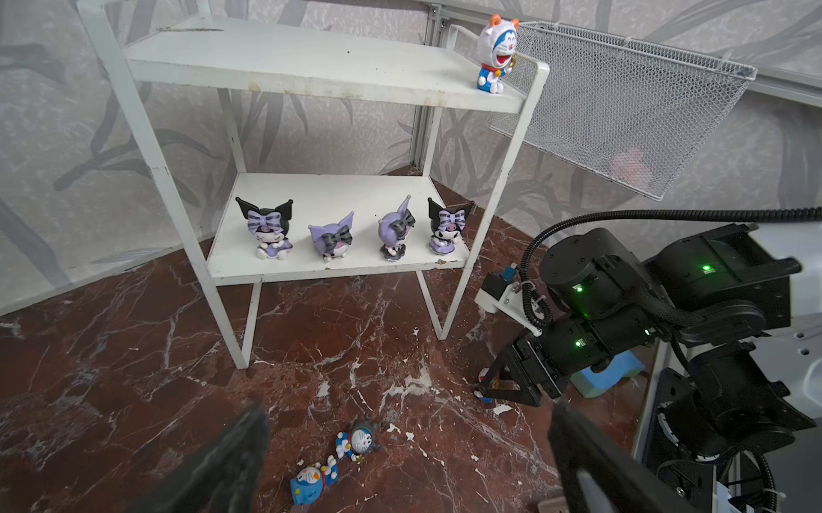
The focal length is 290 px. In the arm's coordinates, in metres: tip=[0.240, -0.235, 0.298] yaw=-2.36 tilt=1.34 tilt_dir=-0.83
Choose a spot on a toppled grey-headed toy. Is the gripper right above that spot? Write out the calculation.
Toppled grey-headed toy: pixel (362, 439)
Going straight down, the gripper lands: below the image
Gap right in the image ~ -0.012 m
Gap up in the image ~ 0.086 m
Image right, in the arm's axes = (cos(yaw), sin(yaw)) = (cos(-2.36), sin(-2.36)) = (-0.710, -0.704)
Image up, in the arm's axes = (-sin(yaw), cos(yaw)) = (0.704, -0.710)
Move = gap right * image right + gap up * image up = -0.012 * (-0.710, -0.704) + 0.086 * (0.704, -0.710) = (0.069, -0.053) m
New position = tip + move = (0.240, -0.235) + (0.069, -0.053) = (0.309, -0.288) m
Length of the move = sqrt(0.069**2 + (-0.053)**2) = 0.087 m
Lined up (within 0.02 m)? 0.087 >= 0.02, so no
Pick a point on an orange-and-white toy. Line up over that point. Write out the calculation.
Orange-and-white toy: pixel (493, 54)
Going straight down, the gripper lands: below the image
Gap right in the image ~ 0.057 m
Gap up in the image ~ 0.218 m
Image right, in the arm's axes = (cos(yaw), sin(yaw)) = (cos(-2.36), sin(-2.36)) = (-0.710, -0.704)
Image up, in the arm's axes = (-sin(yaw), cos(yaw)) = (0.704, -0.710)
Move = gap right * image right + gap up * image up = 0.057 * (-0.710, -0.704) + 0.218 * (0.704, -0.710) = (0.113, -0.195) m
New position = tip + move = (0.240, -0.235) + (0.113, -0.195) = (0.353, -0.430) m
Length of the move = sqrt(0.113**2 + (-0.195)**2) = 0.225 m
Lined up before the move (within 0.02 m)? 0.225 >= 0.02, so no
